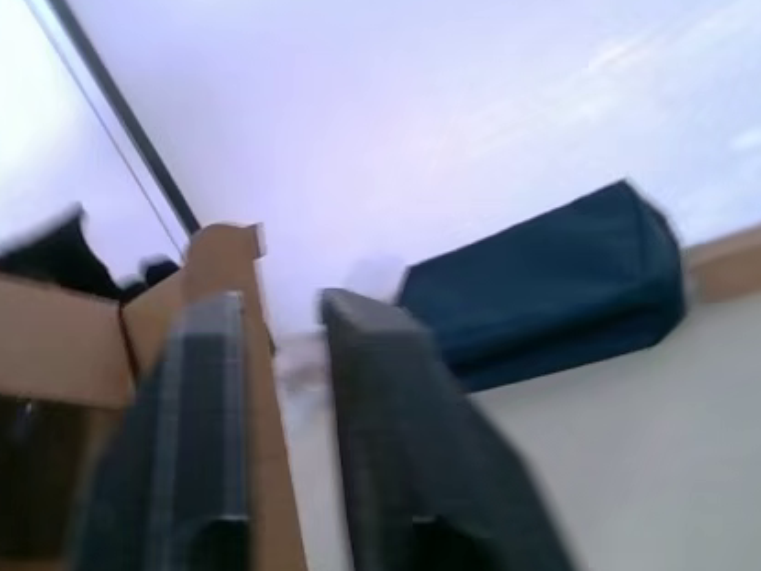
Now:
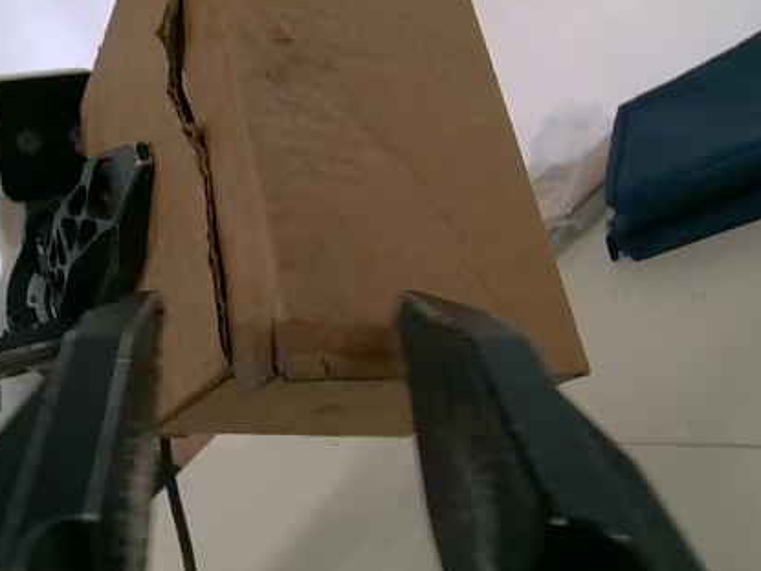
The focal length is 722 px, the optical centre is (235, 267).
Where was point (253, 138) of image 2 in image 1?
moved
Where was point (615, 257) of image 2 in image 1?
hidden
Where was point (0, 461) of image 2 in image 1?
on the gripper
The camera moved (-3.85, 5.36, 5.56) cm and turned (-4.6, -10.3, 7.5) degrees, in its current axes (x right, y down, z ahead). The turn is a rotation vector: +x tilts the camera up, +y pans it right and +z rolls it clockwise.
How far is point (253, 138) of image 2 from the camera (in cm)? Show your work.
In image 1: it moved, so can't triangulate
Depth by eye: about 11.7 cm
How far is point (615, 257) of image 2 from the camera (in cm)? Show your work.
In image 1: hidden, so can't triangulate
Depth by eye: about 54.5 cm
